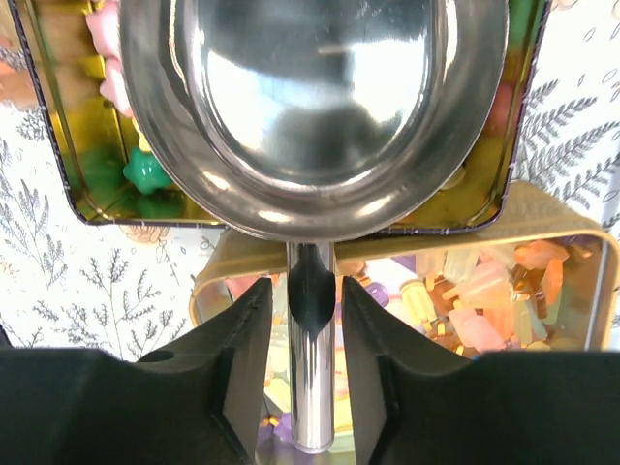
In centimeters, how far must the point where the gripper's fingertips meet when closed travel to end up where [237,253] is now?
3.9

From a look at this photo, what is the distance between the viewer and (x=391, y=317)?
100mm

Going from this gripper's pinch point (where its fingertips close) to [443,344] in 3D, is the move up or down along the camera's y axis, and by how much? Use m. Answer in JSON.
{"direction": "down", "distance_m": 0.044}

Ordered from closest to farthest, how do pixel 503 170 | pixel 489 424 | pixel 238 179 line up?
pixel 489 424
pixel 238 179
pixel 503 170

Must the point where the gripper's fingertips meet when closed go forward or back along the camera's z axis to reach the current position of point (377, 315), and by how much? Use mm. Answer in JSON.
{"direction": "back", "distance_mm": 48}

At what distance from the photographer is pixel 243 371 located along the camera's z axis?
0.298 ft

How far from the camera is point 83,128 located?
0.510ft

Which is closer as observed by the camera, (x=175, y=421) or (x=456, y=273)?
(x=175, y=421)

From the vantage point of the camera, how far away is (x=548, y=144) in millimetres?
185

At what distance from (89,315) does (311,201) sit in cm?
20.4

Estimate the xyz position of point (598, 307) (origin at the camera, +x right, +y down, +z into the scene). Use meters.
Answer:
(0.130, 0.032, 0.170)

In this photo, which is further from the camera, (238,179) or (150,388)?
(238,179)

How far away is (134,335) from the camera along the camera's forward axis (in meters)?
0.250

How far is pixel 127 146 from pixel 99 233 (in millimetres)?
63

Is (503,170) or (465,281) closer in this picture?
(503,170)

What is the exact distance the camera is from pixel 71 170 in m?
0.151

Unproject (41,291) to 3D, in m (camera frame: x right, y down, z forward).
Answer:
(-0.169, 0.034, 0.237)

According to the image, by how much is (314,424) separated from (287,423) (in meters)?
0.143

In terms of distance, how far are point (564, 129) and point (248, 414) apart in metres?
0.189

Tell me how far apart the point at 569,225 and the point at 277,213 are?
11.2 cm

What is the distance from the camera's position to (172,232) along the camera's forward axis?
0.705 feet

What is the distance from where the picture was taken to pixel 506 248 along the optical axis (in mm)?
181

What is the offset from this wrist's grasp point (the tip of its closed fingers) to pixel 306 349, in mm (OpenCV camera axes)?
(0, 20, -16)

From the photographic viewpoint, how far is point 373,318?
0.100 meters

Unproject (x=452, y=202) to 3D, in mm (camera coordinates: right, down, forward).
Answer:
(60, -14, 160)

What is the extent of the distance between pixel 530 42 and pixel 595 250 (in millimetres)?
93

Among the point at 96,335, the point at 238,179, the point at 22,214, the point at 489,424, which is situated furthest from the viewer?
the point at 96,335
